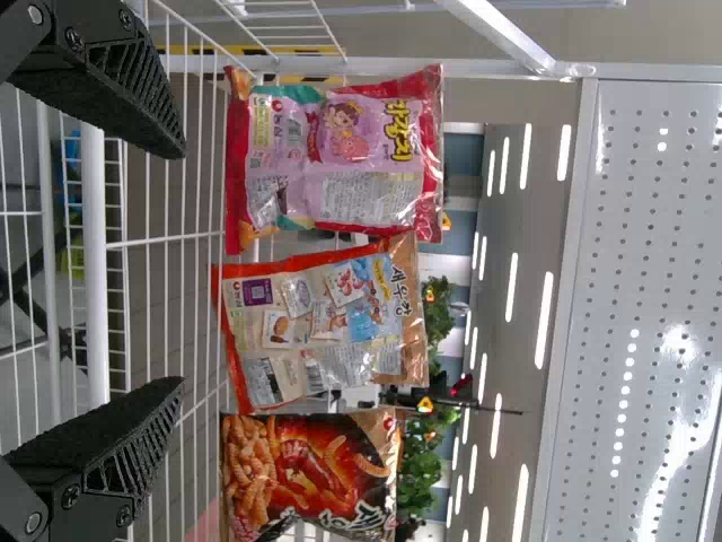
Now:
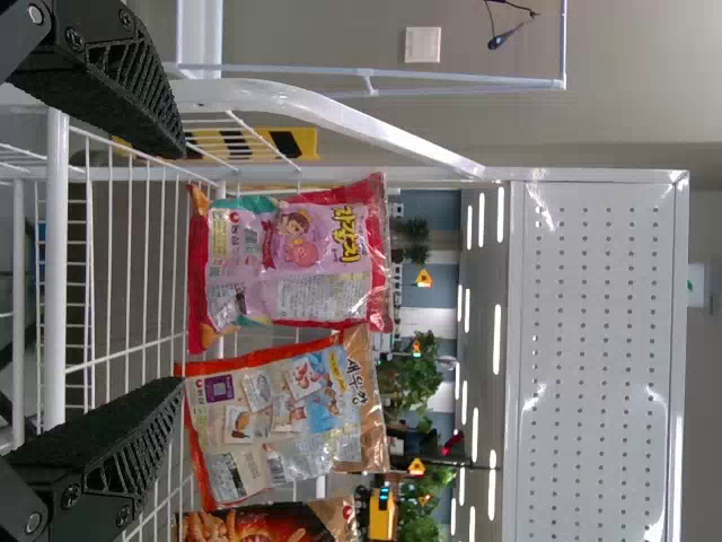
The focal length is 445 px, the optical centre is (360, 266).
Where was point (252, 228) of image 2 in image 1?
[295, 119]
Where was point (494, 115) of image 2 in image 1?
[538, 39]
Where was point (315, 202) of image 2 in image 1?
[364, 94]
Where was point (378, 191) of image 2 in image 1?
[434, 85]
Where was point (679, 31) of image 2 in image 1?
out of view
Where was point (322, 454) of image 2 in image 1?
[361, 364]
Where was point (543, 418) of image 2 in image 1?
[593, 339]
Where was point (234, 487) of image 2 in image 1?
[270, 392]
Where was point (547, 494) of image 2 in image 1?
[591, 413]
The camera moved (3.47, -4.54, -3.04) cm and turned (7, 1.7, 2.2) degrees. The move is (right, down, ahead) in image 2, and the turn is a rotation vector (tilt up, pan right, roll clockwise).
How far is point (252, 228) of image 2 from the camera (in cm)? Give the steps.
Match in image 1: (295, 119)
Lens distortion: small
Corrected for the turn = (295, 119) rotated by (-7, -1.7, -2.2) degrees = (279, 179)
Shift in y = 179 - 228 = -49 px
Pixels from centre = 179 - 266 = -87 px
Depth = (focal length * move down - pixels from centre * move ahead) / shift = (445 * (-4.54) - (-87) * (-3.04)) / (-49) = (-2020.3 - 264.48) / (-49) = -2284.78 / (-49) = 46.6 cm
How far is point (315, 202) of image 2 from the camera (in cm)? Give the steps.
Match in image 1: (364, 94)
Lens distortion: small
Corrected for the turn = (364, 94) rotated by (-7, -1.7, -2.2) degrees = (346, 154)
Shift in y = 154 - 202 = -48 px
Pixels from centre = 154 - 266 = -112 px
Depth = (focal length * move down - pixels from centre * move ahead) / shift = (445 * (-4.54) - (-112) * (-3.04)) / (-48) = (-2020.3 - 340.48) / (-48) = -2360.78 / (-48) = 49.2 cm
